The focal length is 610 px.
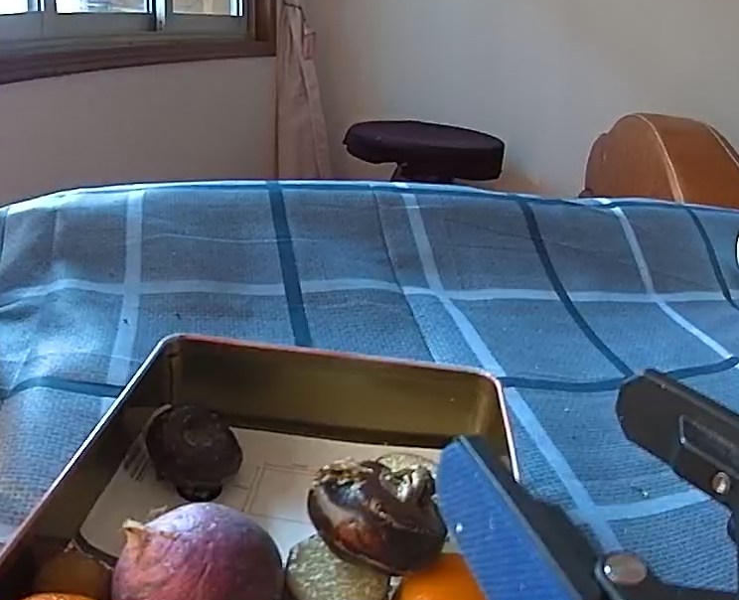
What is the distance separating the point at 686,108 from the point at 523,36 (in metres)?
0.771

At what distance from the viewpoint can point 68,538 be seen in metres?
0.177

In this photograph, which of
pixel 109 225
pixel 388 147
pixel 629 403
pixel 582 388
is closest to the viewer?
pixel 629 403

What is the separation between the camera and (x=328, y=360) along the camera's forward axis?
0.263 m

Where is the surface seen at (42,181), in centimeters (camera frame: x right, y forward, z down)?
(-74.8, 124.0, -27.8)

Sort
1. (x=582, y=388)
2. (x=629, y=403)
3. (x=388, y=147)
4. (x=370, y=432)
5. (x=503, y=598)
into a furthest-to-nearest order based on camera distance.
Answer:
(x=388, y=147), (x=582, y=388), (x=370, y=432), (x=629, y=403), (x=503, y=598)

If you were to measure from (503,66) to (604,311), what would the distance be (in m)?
2.219

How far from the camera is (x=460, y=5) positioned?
2349mm

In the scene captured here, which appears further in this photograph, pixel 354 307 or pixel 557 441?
pixel 354 307

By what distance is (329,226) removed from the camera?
43.9 cm

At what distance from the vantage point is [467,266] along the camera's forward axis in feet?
1.468

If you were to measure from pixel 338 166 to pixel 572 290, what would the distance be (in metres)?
2.275

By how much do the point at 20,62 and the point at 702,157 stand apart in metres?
1.645

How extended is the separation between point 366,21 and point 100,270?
7.906 feet

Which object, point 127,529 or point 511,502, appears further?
point 127,529

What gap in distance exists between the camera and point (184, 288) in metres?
0.375

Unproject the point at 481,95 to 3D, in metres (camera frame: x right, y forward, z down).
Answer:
(0.513, 2.478, -0.845)

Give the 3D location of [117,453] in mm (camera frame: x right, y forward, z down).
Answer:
(-96, 218, 62)

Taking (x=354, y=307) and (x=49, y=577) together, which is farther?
(x=354, y=307)

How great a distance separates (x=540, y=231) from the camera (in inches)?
19.21

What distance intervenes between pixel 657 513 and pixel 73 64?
145.6 centimetres

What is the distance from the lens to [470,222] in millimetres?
473

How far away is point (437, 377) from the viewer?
0.265 m
